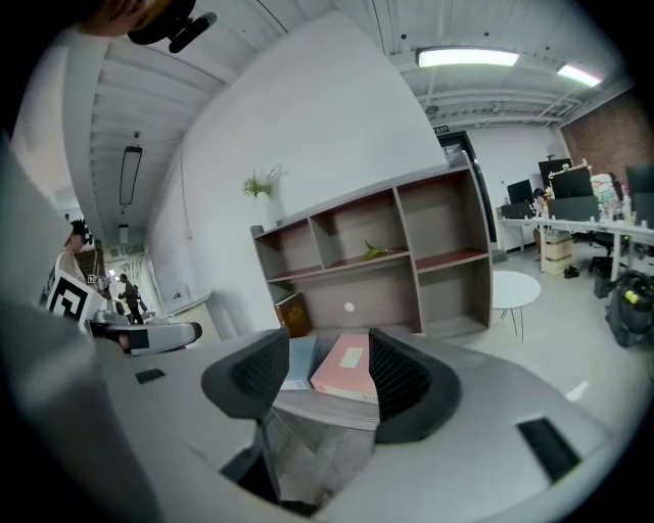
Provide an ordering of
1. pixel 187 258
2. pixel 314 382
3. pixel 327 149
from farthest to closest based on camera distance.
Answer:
pixel 187 258, pixel 327 149, pixel 314 382

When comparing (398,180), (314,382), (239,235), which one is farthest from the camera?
(239,235)

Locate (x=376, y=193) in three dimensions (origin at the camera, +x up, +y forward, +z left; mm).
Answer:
(199, 465, -146)

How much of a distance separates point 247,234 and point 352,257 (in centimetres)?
65.3

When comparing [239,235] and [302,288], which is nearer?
[302,288]

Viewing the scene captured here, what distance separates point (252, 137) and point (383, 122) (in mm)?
748

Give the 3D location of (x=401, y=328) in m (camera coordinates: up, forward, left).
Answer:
(-0.314, 0.592, -0.300)

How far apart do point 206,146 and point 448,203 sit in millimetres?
1715

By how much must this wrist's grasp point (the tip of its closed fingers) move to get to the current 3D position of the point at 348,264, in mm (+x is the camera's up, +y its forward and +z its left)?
(23, 434, -71)

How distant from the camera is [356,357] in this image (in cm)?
43.7

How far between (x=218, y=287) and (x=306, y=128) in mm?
1337

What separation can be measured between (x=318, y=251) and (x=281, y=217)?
34.1 centimetres

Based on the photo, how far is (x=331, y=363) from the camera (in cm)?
43.9

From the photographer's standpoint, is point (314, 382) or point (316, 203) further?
point (316, 203)

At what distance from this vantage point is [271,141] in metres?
0.699

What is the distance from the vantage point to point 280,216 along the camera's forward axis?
0.758 m

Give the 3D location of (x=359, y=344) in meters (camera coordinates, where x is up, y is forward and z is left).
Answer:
(-0.316, 0.495, -0.100)

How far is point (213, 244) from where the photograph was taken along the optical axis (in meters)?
1.049

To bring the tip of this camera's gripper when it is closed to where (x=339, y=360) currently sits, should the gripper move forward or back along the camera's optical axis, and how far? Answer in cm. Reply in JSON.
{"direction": "forward", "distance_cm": 33.6}

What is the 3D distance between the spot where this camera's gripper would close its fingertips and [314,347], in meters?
0.539

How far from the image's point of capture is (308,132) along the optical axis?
61.9cm

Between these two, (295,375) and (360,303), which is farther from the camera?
(360,303)

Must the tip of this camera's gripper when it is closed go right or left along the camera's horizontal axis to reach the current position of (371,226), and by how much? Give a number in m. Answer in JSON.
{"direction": "right", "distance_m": 0.169}

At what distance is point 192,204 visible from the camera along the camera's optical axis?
3.645 feet

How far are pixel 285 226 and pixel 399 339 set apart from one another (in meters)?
0.582

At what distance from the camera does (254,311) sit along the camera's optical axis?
0.988 metres

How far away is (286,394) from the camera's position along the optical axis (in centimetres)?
39.1
